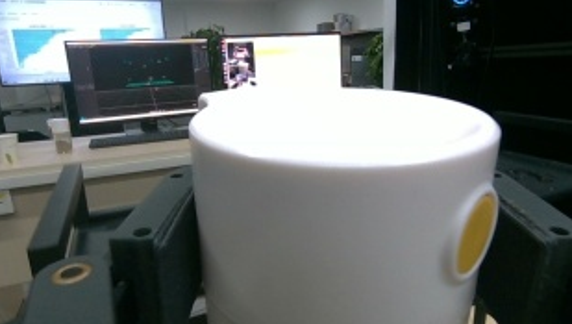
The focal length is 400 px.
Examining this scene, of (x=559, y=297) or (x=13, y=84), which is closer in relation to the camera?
(x=559, y=297)

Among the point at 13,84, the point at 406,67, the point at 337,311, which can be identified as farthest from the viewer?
the point at 13,84

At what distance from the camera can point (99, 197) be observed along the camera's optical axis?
1.424m

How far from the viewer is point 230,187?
0.062 meters

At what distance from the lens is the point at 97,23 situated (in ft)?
11.781

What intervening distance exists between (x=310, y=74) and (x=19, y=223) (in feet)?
4.235

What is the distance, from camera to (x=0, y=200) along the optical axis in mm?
1286

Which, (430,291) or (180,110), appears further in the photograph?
(180,110)

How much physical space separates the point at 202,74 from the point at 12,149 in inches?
30.10

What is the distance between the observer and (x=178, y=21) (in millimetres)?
5540

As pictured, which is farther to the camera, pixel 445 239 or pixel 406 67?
pixel 406 67

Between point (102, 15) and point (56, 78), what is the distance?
69.0 centimetres

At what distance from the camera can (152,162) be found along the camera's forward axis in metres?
1.423

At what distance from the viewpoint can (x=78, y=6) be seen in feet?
11.572

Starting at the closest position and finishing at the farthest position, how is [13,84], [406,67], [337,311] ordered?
[337,311] → [406,67] → [13,84]

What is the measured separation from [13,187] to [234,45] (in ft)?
3.268

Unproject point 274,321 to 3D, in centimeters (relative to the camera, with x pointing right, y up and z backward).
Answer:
(-0.2, -2.5, -6.3)

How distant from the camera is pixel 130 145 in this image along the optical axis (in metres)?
1.577

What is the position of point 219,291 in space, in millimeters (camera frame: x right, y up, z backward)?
(-12, -23, -71)

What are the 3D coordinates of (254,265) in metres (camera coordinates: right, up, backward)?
(-0.005, -0.016, -0.063)

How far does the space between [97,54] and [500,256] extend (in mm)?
1792

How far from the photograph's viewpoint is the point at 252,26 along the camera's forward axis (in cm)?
587.6

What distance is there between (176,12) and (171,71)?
4.257 metres
